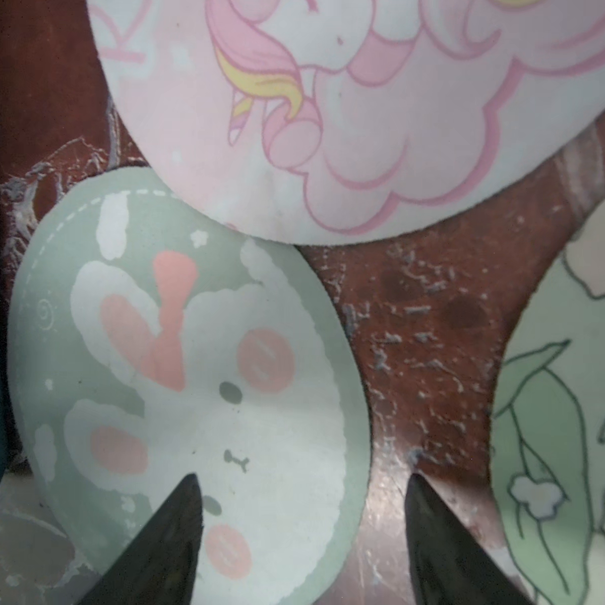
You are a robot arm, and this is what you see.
**How far is the fingertip position from the green bunny coaster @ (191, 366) in inches? No need to be exact. Leave out the unit.**
2

